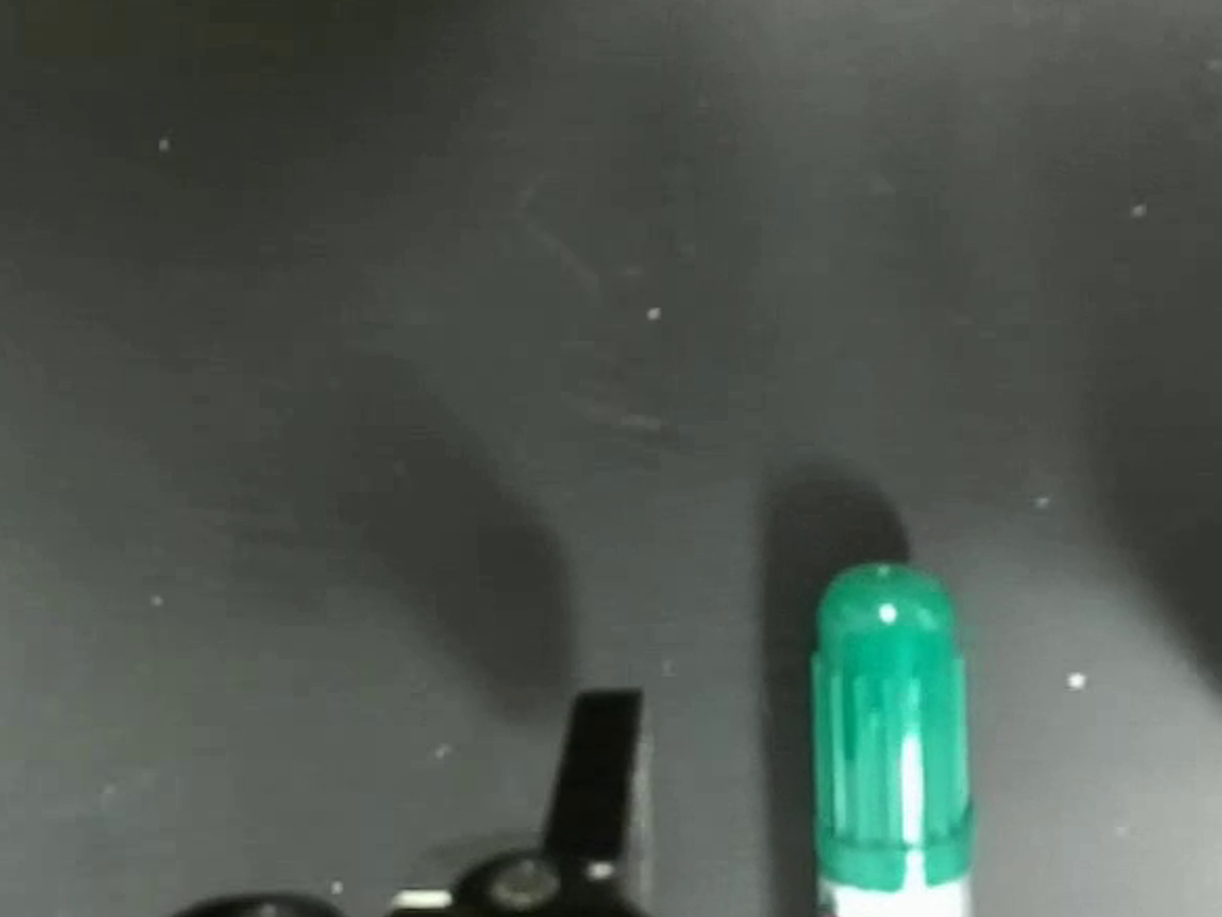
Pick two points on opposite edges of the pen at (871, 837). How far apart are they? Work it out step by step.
Actual size ≈ 1.7 cm
Opposite edges: (814, 839), (971, 834)
Apparent size = sqrt((971 - 814)^2 + (839 - 834)^2) = 157 px
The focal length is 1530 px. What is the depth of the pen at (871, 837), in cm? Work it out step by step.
Distance = focal length * actual size / apparent size = 1530 * 1.7 / 157 = 16.6 cm
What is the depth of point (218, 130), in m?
0.156
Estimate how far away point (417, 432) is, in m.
0.166
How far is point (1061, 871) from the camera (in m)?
0.185
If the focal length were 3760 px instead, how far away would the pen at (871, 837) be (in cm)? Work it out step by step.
Distance = focal length * actual size / apparent size = 3760 * 1.7 / 157 = 40.7 cm
